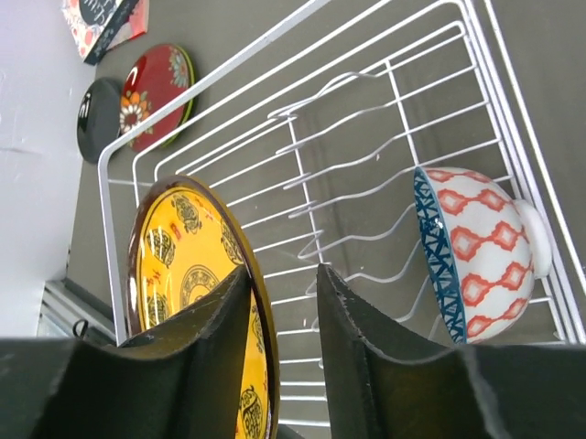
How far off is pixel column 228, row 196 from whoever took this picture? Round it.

0.45 meters.

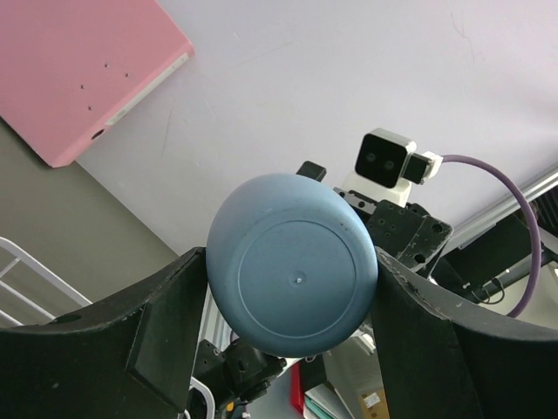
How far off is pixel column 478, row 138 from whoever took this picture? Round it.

0.75 meters.

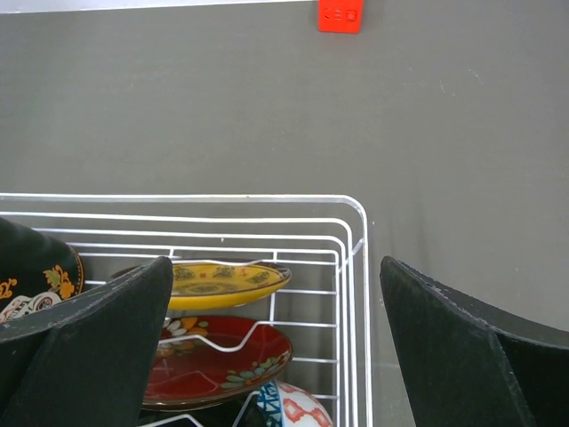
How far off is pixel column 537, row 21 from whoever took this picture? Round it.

0.48 meters.

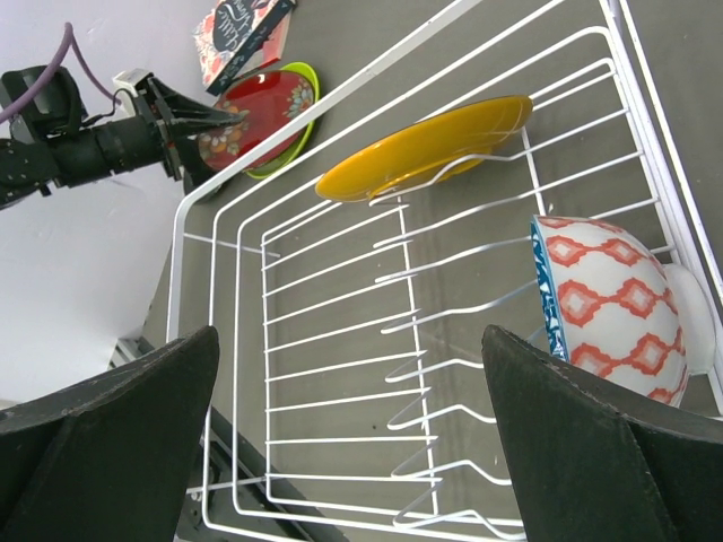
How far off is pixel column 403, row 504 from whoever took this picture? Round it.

0.34 meters.

